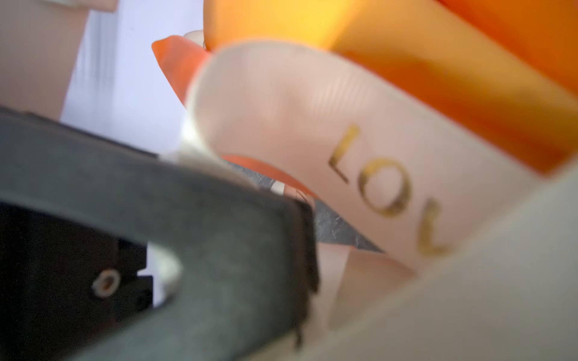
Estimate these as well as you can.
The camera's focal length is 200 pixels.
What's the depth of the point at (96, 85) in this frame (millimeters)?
409 millimeters
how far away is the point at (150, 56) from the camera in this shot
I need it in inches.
15.2 inches
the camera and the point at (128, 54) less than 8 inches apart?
no
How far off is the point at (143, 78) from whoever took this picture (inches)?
16.4 inches
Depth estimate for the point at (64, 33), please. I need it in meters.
0.071 meters
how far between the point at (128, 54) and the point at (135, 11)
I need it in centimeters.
7.9 centimeters
